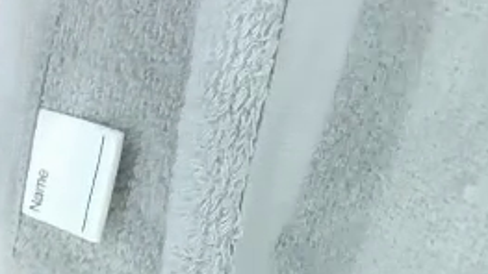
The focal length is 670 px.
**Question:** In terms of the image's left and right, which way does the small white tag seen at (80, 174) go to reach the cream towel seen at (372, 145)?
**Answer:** right

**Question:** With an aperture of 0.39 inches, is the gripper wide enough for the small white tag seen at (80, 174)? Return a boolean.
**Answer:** false

